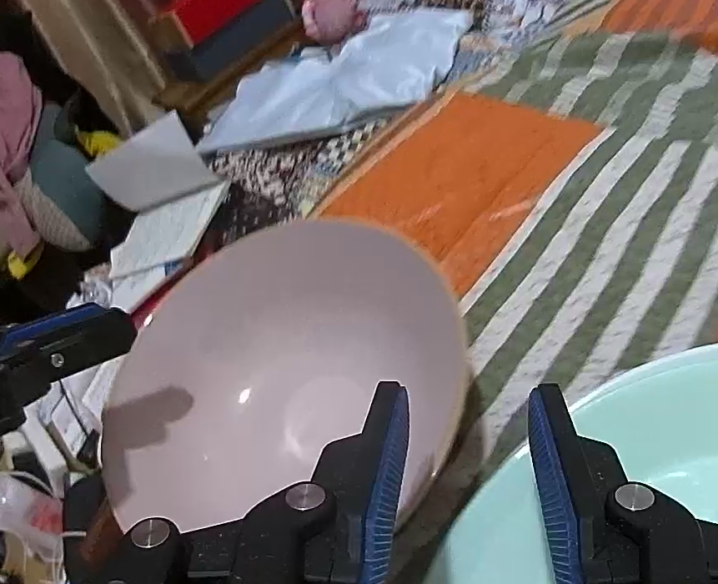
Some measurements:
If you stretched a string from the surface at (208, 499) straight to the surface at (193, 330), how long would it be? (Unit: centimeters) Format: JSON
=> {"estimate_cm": 7.5}
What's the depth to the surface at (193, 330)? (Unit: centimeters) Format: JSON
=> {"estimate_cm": 22.7}
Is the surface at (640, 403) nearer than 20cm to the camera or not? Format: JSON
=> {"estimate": true}
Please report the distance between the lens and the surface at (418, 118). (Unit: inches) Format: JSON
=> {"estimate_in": 13.4}
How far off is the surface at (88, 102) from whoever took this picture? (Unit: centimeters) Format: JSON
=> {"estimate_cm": 114.4}
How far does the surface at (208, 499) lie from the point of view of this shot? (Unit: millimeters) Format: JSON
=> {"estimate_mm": 190}
